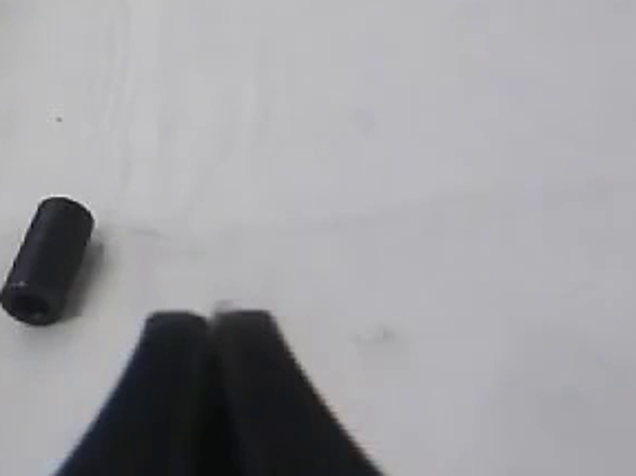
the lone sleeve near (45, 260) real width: 2.0 centimeters
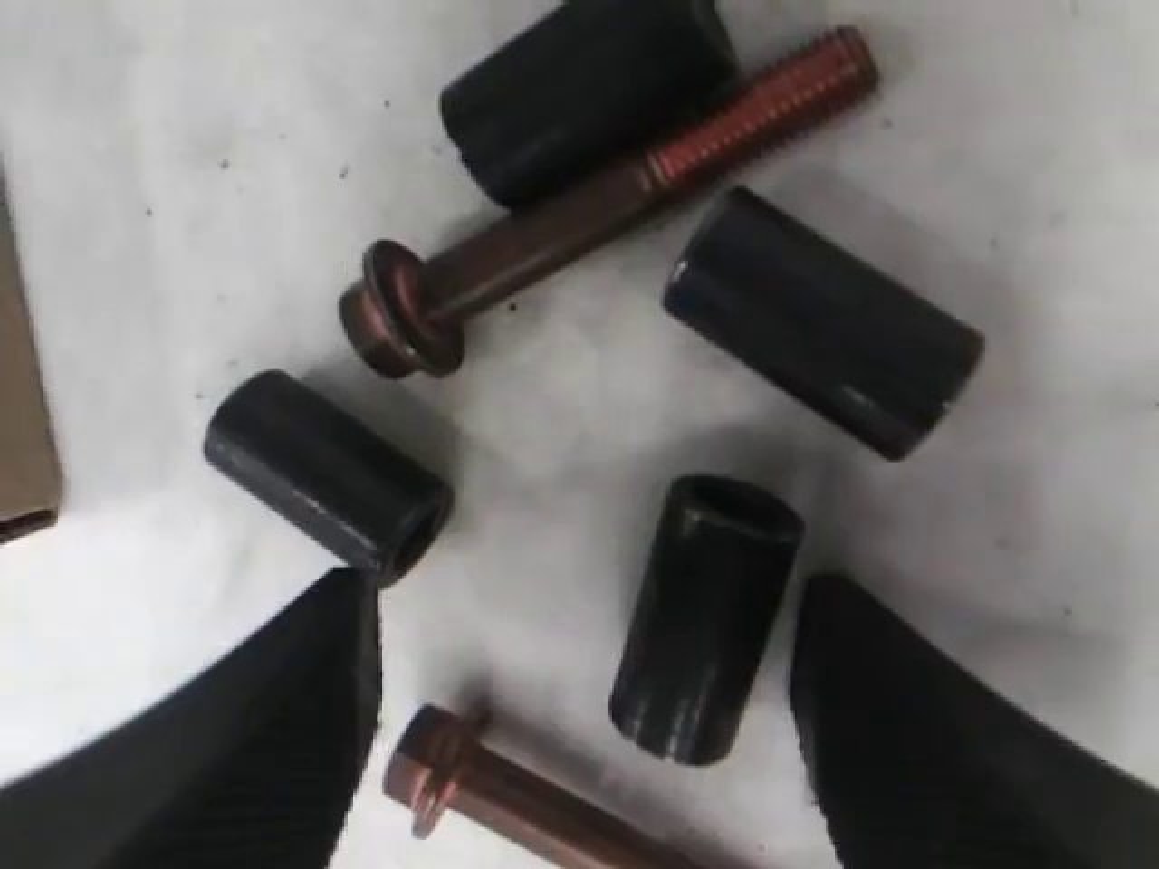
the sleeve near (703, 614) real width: 1.7 centimeters
